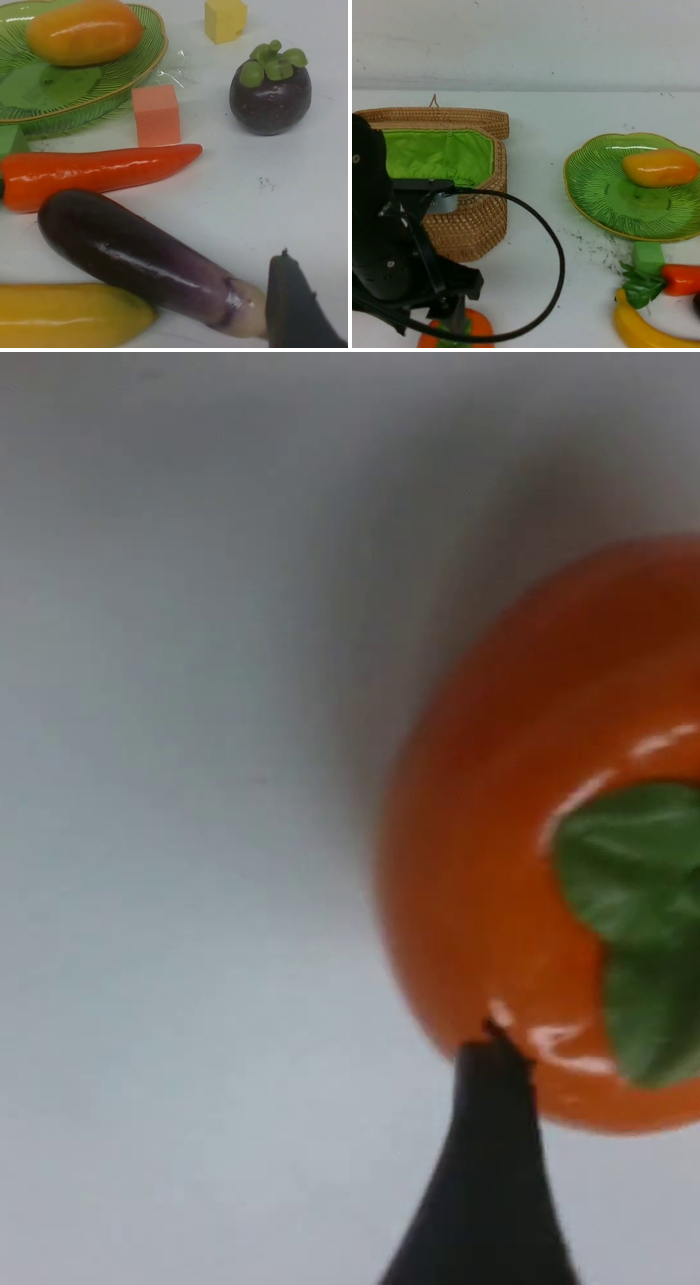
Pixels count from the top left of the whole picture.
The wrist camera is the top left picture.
Ignore everything else; how wide is the dark mangosteen seen at (271, 101) in millimeters? Answer in a sentence.
To grasp the dark mangosteen seen at (271, 101), the gripper must open about 63 mm.
how far is the salmon cube seen at (157, 116) from the red-orange pepper seen at (97, 171) in real life
In millimeters, please. Answer in a sentence.
A string stretched from the red-orange pepper seen at (97, 171) to the salmon cube seen at (157, 116) would measure 68 mm.
Between the yellow cube seen at (225, 20) and the purple eggplant seen at (132, 256), which is nearer the lens? Answer in a sentence.
Comparing the purple eggplant seen at (132, 256) with the yellow cube seen at (225, 20), the nearer to the camera is the purple eggplant.
